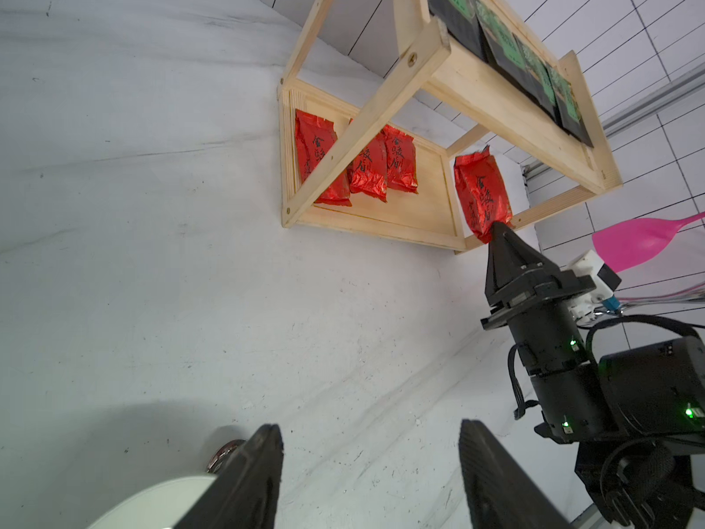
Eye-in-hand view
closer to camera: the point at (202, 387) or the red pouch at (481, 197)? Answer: the point at (202, 387)
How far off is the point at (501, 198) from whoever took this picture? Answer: around 31.6 centimeters
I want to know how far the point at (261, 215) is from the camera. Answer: around 31.9 centimeters
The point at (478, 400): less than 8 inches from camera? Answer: no
